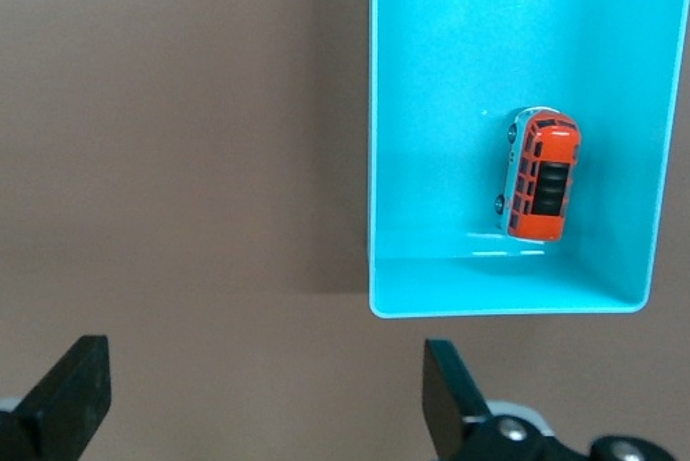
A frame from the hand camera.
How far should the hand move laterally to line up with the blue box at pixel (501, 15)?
It comes to 19.8 cm to the right.

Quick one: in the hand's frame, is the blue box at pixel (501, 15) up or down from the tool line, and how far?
The up/down offset of the blue box at pixel (501, 15) from the tool axis, in the end effector's frame, is 15.1 cm up.

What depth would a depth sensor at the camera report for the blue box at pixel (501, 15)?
The camera is 50.1 cm from the blue box at pixel (501, 15).

